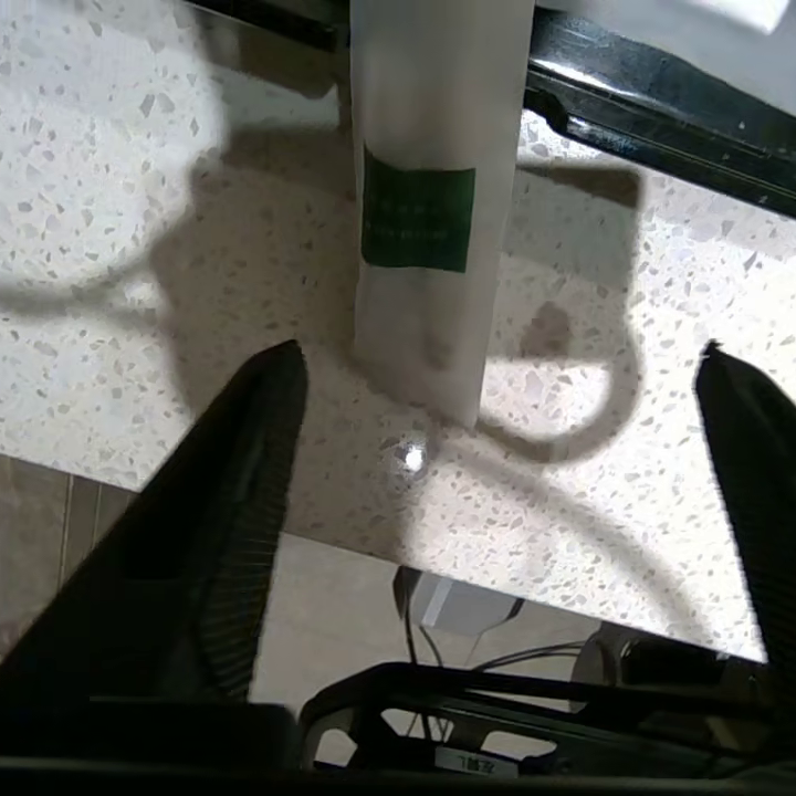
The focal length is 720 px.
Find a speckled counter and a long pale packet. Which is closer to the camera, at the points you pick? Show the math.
Speckled counter: pixel (13, 221), depth ~ 19.8 cm
Long pale packet: pixel (422, 200), depth ~ 15.1 cm
Comparison: 15.1 < 19.8
Closer: long pale packet
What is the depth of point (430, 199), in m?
0.150
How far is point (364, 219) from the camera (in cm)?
16.0
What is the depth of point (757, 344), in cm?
20.8
